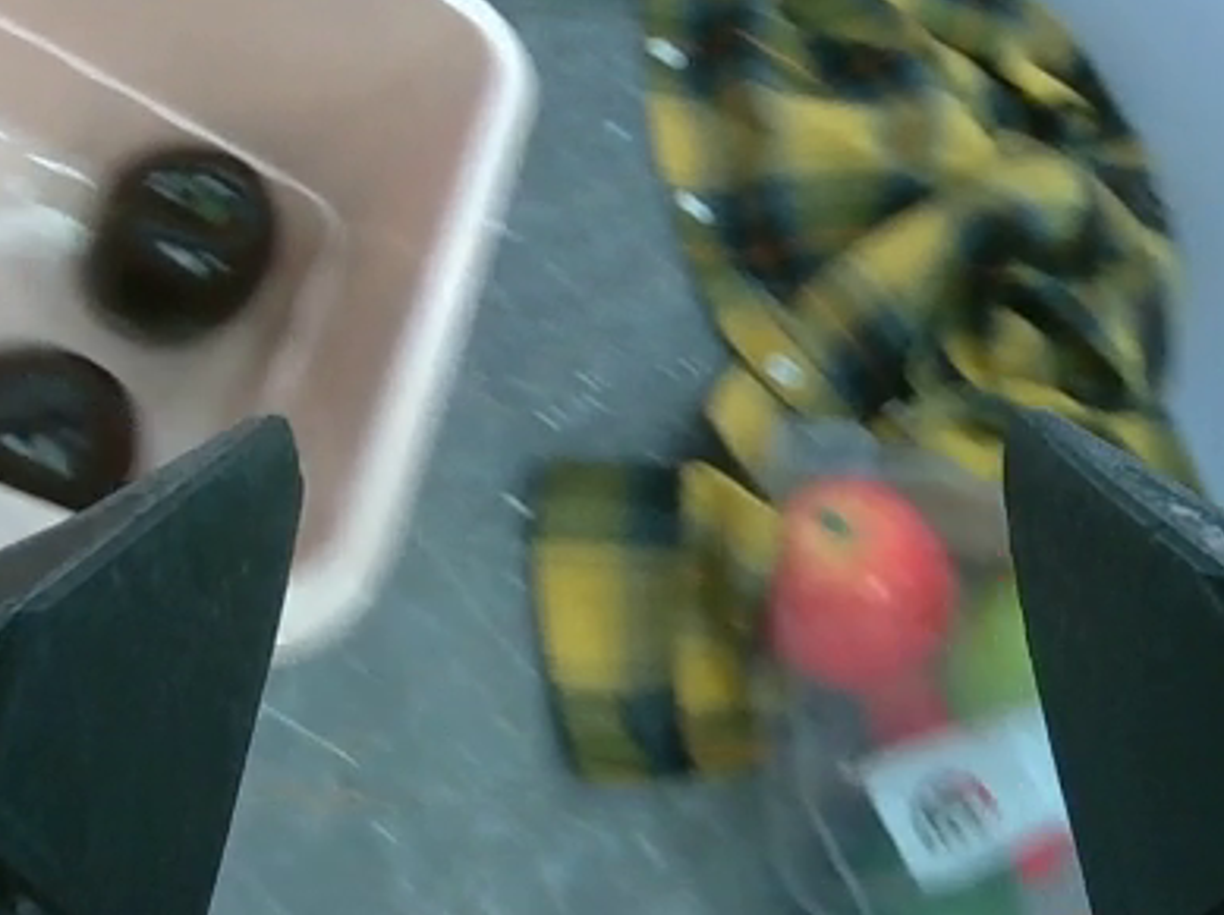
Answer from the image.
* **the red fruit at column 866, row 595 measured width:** 74 millimetres
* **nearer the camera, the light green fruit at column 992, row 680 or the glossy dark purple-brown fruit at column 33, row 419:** the glossy dark purple-brown fruit
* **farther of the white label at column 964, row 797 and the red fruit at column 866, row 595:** the red fruit
